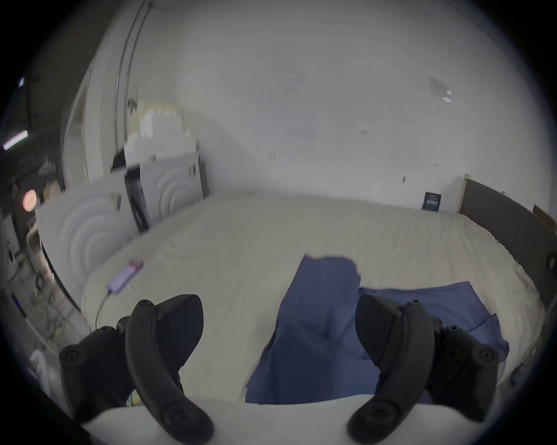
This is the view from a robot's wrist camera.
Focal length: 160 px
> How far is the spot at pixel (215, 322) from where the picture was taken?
roughly 0.307 metres
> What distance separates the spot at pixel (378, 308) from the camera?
roughly 0.071 metres
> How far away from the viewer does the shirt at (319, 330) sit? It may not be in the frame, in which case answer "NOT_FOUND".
roughly 0.262 metres
